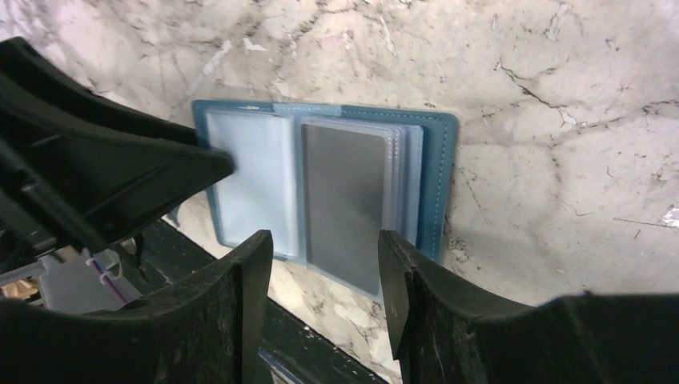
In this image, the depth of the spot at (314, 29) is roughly 176mm.
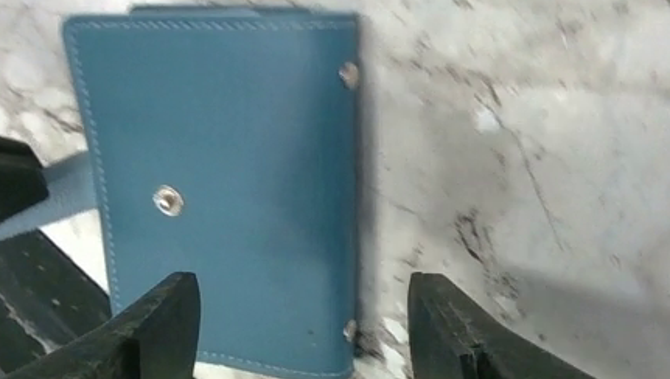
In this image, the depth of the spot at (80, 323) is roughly 327mm.
